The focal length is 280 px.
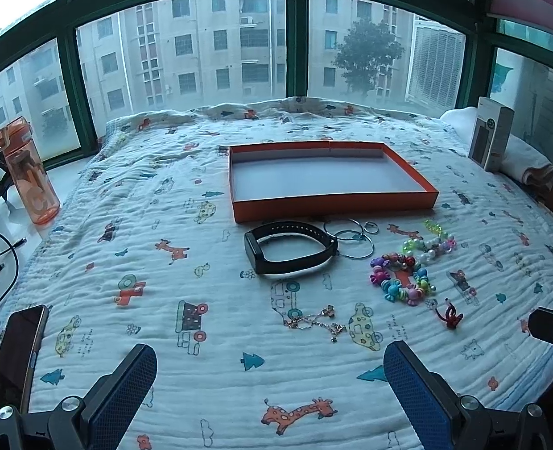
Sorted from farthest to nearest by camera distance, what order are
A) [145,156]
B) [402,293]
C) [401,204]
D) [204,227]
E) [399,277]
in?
[145,156] → [401,204] → [204,227] → [399,277] → [402,293]

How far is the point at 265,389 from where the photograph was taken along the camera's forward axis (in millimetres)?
173

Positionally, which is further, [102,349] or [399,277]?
[399,277]

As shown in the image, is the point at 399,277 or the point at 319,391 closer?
the point at 319,391

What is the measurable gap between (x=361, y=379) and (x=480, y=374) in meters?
0.116

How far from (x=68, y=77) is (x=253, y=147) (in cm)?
57.6

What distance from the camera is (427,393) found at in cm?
6.3

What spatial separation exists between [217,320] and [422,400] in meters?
0.191

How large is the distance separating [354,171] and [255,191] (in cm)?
17.9

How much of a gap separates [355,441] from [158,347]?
0.175 metres

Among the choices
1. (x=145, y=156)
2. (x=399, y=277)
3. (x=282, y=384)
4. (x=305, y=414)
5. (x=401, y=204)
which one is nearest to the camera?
(x=305, y=414)

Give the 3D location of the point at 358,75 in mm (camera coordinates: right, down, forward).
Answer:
(239, -448, 697)

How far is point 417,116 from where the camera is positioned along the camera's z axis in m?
0.740

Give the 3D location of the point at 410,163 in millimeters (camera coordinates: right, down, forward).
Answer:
(274, -135, 510)

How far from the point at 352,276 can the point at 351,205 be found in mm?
114

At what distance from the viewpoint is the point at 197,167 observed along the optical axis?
0.470 meters

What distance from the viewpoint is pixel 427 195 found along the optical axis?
0.358 metres

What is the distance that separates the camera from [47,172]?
0.613 meters

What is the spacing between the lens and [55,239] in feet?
1.082

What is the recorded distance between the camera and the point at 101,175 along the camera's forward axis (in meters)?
0.478

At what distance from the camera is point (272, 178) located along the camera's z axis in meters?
0.429

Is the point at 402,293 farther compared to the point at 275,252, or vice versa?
the point at 275,252

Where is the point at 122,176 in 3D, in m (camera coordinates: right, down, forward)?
(-0.285, -0.100, 0.451)
